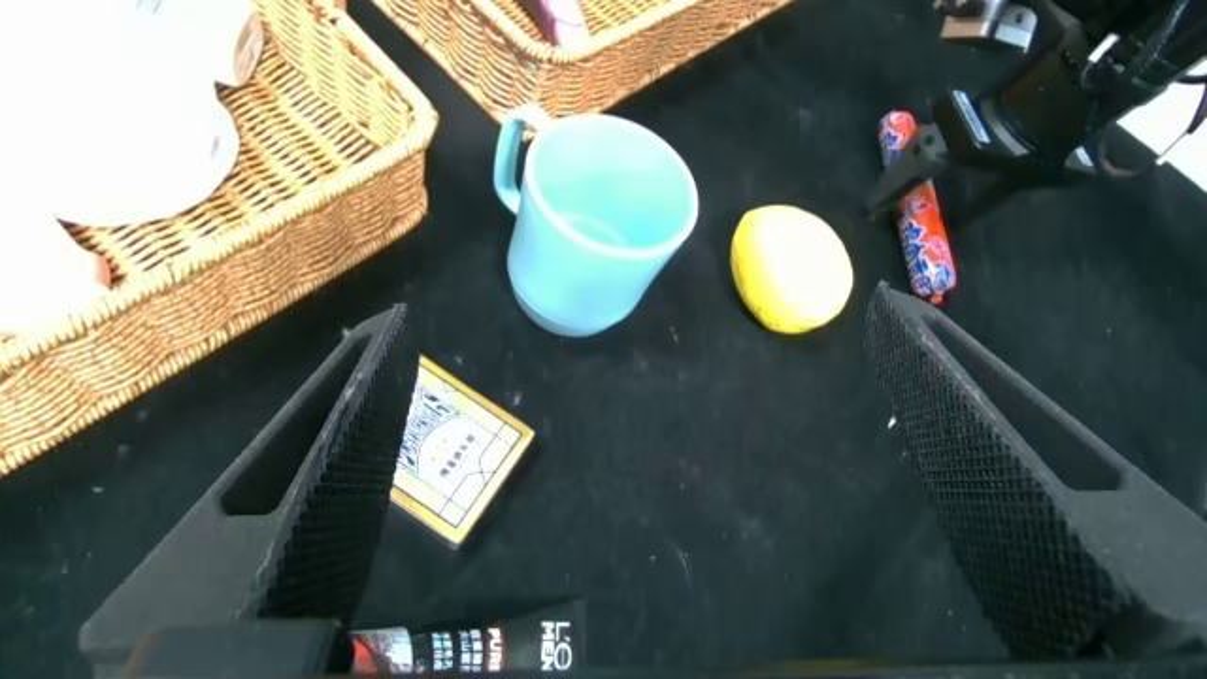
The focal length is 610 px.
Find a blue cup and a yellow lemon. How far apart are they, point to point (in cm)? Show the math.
Blue cup: at (606, 200), depth ≈ 32.2 cm
Yellow lemon: at (794, 276), depth ≈ 34.2 cm
Difference in the image plane ≈ 11.3 cm
Depth difference = 34.2 - 32.2 = 2.0 cm
Straight-line distance = √(difference in the image plane² + depth difference²) = √(11.3² + 2.0²) = 11.5 cm
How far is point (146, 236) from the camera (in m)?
0.29
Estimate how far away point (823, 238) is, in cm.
34.9
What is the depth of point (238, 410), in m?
0.28
